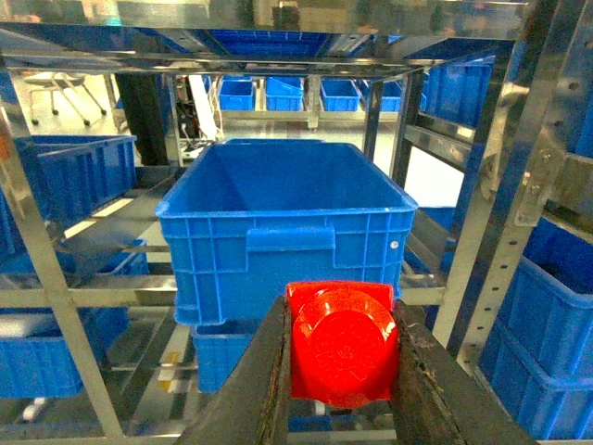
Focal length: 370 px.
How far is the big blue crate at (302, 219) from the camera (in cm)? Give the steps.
Real size ≈ 31.4 cm
Edges: (170, 244), (411, 199)
Size in the image = √((411 − 170)² + (244 − 199)²) = 245 px
Depth = focal length × real size / size in the image = 370 × 31.4 / 245 = 47.4 cm
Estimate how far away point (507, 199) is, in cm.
60.2
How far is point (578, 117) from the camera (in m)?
0.531
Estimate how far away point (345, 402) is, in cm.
8.6
